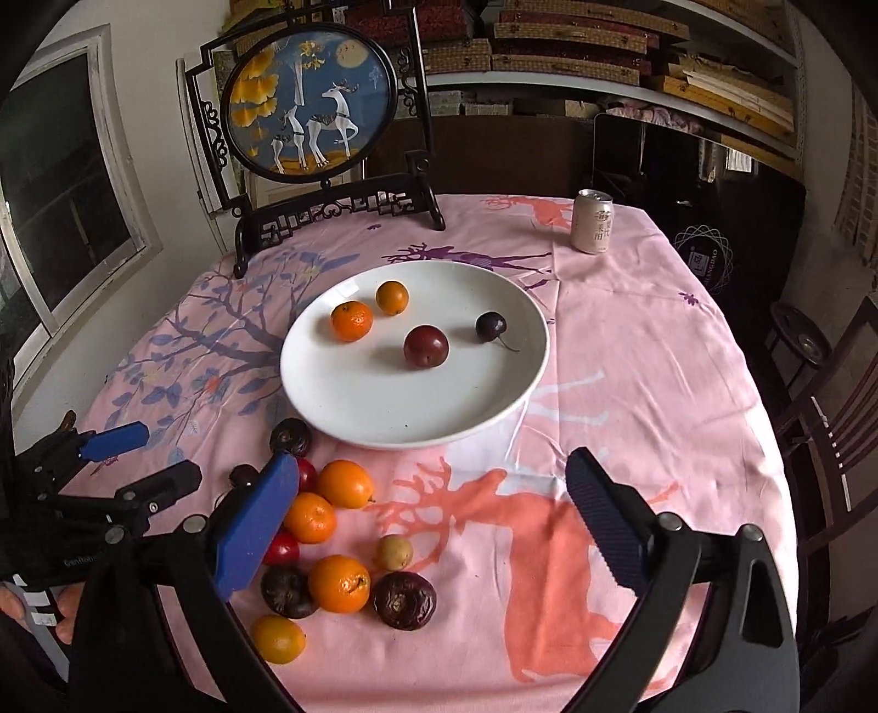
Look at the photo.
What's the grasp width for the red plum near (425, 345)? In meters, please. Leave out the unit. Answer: 0.040
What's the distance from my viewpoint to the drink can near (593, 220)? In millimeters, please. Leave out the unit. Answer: 422
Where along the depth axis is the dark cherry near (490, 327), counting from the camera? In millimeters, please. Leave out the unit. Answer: 318
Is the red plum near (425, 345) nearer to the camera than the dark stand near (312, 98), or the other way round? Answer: red plum
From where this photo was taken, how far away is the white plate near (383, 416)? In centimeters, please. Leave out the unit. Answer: 28.0
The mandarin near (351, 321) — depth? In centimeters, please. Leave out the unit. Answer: 33.0
